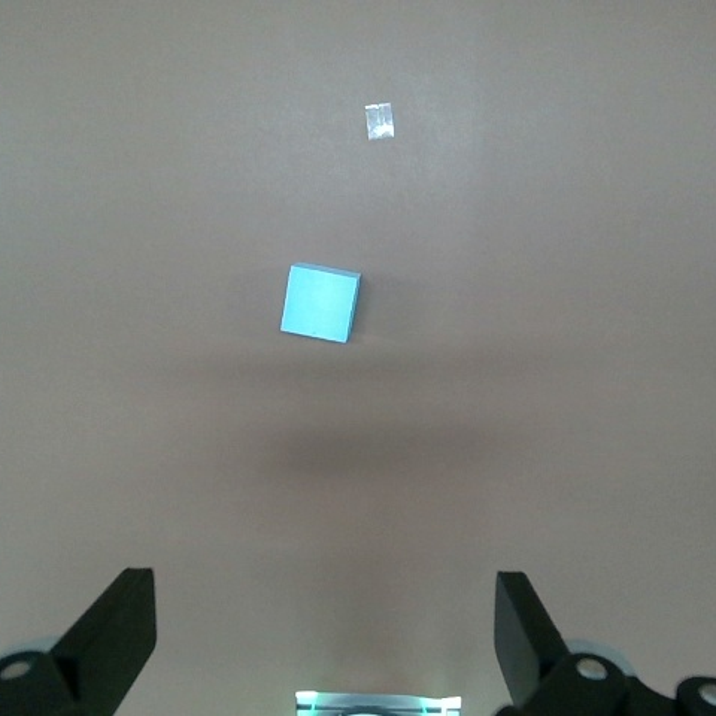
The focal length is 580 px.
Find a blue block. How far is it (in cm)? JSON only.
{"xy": [321, 294], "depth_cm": 52.0}
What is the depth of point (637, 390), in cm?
58.6
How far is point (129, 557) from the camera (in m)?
0.657
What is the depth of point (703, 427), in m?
0.592
